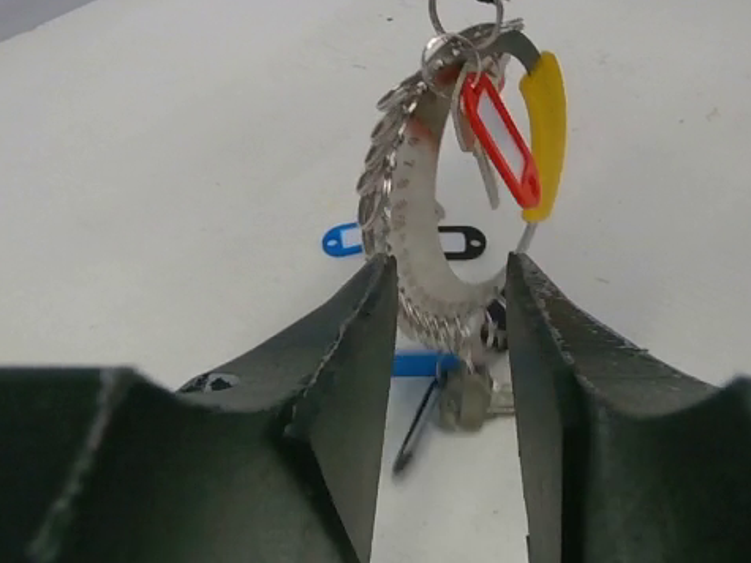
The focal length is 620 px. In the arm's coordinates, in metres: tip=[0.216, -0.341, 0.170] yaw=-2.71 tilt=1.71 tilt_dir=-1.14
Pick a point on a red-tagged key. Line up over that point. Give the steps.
Red-tagged key: pixel (490, 120)
Where the gripper would land: (460, 510)
Gap right in the image ≈ 0.010 m
Gap up in the image ≈ 0.050 m
Image right, in the arm's axes = (cos(yaw), sin(yaw)) = (cos(-2.71), sin(-2.71)) = (-0.908, -0.418)
Image up, in the arm's axes = (-sin(yaw), cos(yaw)) = (0.418, -0.908)
Move = gap right × image right + gap up × image up = 0.010 × (-0.908, -0.418) + 0.050 × (0.418, -0.908) = (0.012, -0.050) m
Goal = tip + move = (0.216, -0.341) + (0.012, -0.050) = (0.228, -0.391) m
Length of the move = √(0.012² + (-0.050)²) = 0.051 m
Lined up to begin with (within 0.02 m)? 0.051 ≥ 0.02, so no
